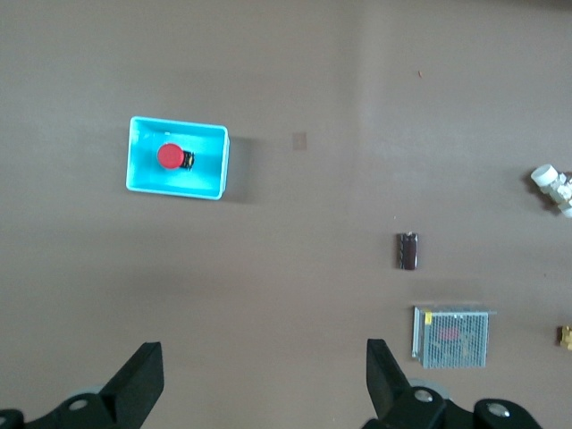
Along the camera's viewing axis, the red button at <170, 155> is 20 in out.
